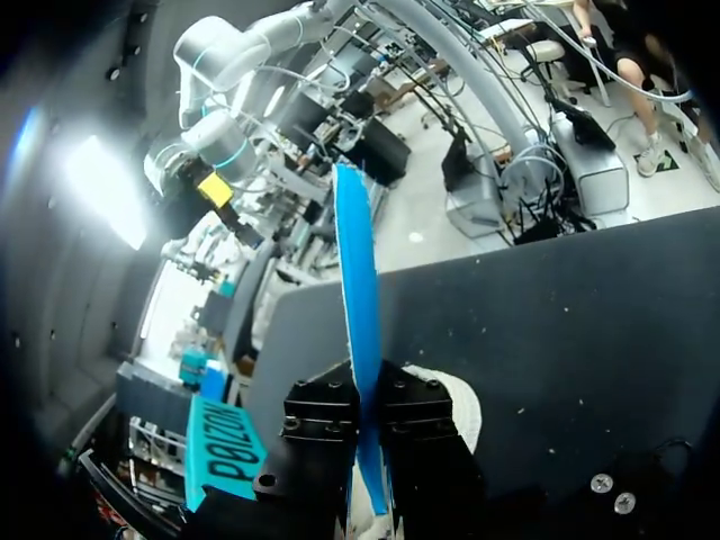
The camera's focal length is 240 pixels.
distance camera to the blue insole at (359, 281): 0.079 m
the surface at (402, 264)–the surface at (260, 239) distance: 1.252 m
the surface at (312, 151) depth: 2.082 m
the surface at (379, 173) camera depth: 2.033 m
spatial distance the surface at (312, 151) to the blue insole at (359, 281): 2.415 m
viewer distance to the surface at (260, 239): 0.287 m
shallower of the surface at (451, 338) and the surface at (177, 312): The surface at (451, 338)
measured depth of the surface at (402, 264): 1.485 m
